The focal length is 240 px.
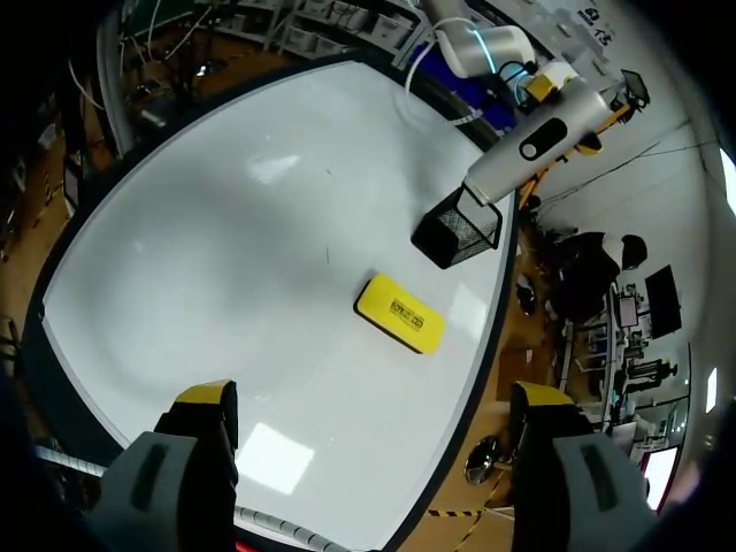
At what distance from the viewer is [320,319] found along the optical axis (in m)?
0.25

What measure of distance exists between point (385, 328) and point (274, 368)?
12.6cm

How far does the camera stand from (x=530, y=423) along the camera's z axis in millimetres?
58

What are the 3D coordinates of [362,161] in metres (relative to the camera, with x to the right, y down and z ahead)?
(-0.017, -0.187, 0.346)

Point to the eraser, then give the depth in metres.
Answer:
(400, 314), 0.270 metres

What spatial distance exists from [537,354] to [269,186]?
5.727 feet

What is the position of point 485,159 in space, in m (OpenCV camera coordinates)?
(0.117, -0.128, 0.211)

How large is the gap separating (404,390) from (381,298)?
116 mm

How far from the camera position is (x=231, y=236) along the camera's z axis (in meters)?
0.23

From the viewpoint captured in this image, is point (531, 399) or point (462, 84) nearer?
point (531, 399)

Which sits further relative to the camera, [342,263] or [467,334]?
[467,334]

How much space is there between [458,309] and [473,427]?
1.31m

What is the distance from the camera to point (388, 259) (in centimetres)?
31.3

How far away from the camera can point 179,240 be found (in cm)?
20.4

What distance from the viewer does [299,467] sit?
19.3 centimetres

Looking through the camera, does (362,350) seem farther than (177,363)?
Yes

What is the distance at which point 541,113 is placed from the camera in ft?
0.46

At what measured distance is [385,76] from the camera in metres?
0.48
